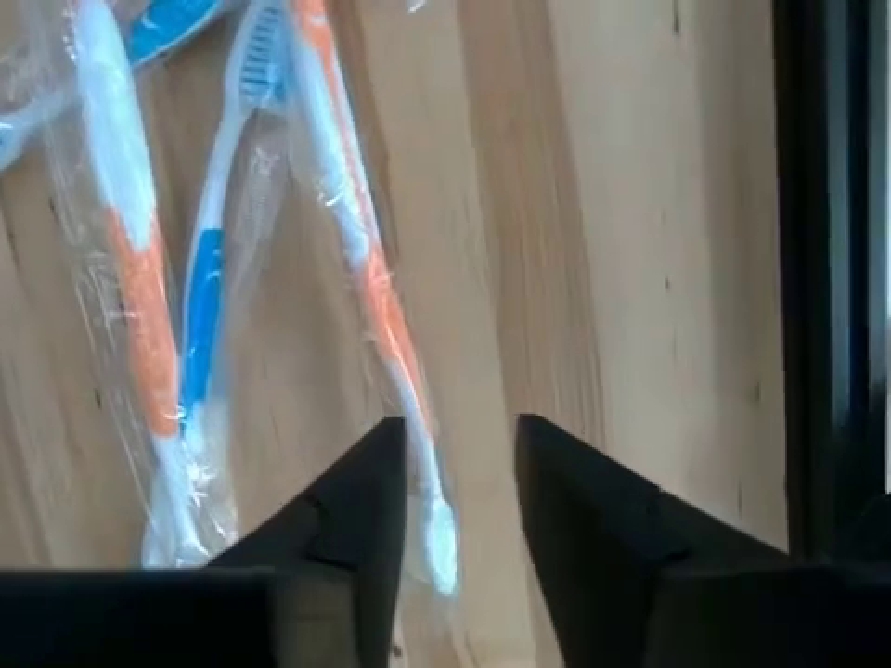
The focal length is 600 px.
- The orange-and-white toothbrush @ (117, 149) sits on which side of the fingers, left or right?
(a) right
(b) left
- (b)
- If the gripper moves 90 mm in the direction it points, is it still short of the orange-and-white toothbrush @ (117, 149), or not?
(a) Yes
(b) No
- (b)
- Report the orange-and-white toothbrush @ (117, 149)'s offset above or below the gripper's aim line in the tool frame.
(a) down 46 mm
(b) up 46 mm
- (b)
